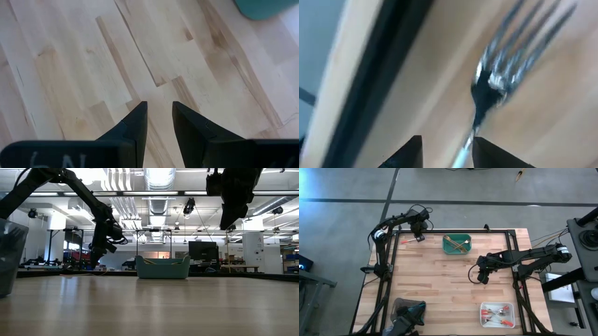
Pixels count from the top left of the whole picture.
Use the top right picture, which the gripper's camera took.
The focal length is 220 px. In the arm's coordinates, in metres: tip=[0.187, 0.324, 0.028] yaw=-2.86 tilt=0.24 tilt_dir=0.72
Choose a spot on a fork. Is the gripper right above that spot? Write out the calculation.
Fork: pixel (490, 85)
Spot straight below the gripper: (455, 114)
Gap right in the picture ~ 0.019 m
Gap up in the picture ~ 0.022 m
Picture right, in the arm's axes = (cos(yaw), sin(yaw)) = (cos(-2.86), sin(-2.86)) = (-0.961, -0.278)
Picture up, in the arm's axes = (-sin(yaw), cos(yaw)) = (0.278, -0.961)
Move = gap right * picture right + gap up * picture up = 0.019 * (-0.961, -0.278) + 0.022 * (0.278, -0.961) = (-0.012, -0.026) m
Goal = tip + move = (0.187, 0.324) + (-0.012, -0.026) = (0.175, 0.298) m
Length of the move = sqrt((-0.012)**2 + (-0.026)**2) = 0.029 m
Lined up (within 0.02 m)? 0.029 >= 0.02, so no
